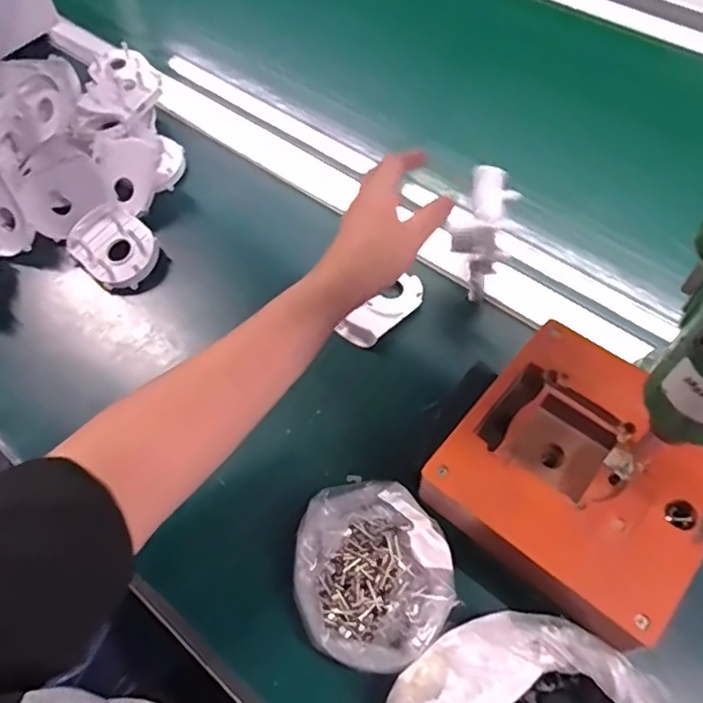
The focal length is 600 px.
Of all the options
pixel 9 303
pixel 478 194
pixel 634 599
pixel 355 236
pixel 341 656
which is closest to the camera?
pixel 634 599

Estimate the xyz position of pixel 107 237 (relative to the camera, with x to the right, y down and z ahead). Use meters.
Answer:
(-0.220, -0.103, 0.547)

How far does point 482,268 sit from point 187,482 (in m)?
0.283

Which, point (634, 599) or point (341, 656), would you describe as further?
point (341, 656)

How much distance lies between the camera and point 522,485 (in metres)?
0.365

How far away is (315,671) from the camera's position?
15.11 inches

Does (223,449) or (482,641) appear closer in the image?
(482,641)

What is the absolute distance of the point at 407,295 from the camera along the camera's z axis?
51.5 cm

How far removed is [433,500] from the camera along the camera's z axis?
0.395 metres

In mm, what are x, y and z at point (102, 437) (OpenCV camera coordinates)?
(-146, 51, 356)

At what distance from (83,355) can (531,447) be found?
0.369m

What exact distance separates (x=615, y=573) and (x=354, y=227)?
0.863 ft

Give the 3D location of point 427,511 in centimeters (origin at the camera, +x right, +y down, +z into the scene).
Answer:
(5.0, 10.6, 40.0)

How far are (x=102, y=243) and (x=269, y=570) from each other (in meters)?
0.325

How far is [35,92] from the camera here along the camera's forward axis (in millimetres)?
574

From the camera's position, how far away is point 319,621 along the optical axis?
371 mm

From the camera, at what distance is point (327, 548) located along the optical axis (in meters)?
0.392

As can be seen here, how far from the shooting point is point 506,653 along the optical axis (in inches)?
13.85

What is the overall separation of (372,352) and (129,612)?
321mm

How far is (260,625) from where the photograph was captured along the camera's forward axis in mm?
403

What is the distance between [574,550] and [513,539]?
3.4 centimetres

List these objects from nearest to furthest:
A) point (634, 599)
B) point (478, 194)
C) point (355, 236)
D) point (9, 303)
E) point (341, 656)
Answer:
point (634, 599), point (341, 656), point (355, 236), point (478, 194), point (9, 303)

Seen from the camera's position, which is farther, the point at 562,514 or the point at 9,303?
the point at 9,303
